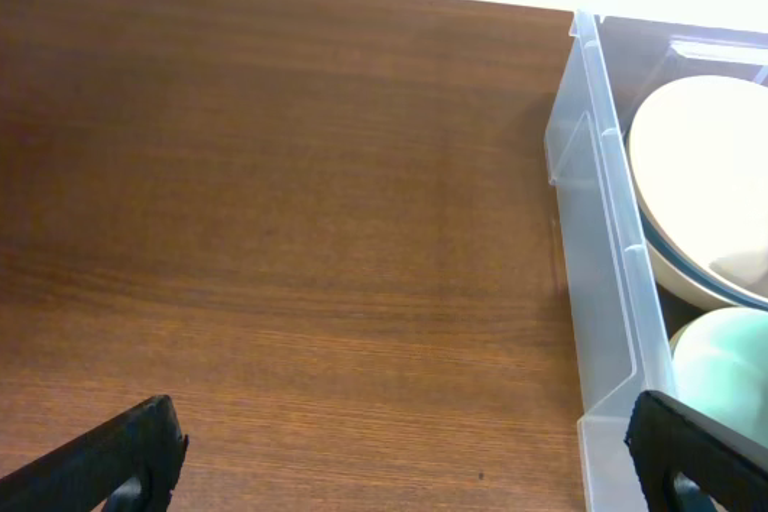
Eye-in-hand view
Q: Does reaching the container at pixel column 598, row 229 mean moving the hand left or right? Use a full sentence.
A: The side of the gripper that the container is on is the right.
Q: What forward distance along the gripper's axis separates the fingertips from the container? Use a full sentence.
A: Depth-wise, along the approach, the container lies in front of the fingers by 8.3 inches.
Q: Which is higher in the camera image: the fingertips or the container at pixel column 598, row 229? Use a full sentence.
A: The container at pixel column 598, row 229 is higher in the camera image.
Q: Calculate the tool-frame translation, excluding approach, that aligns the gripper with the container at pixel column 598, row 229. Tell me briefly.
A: You'd move 4.8 inches to the right and 1.9 inches down.
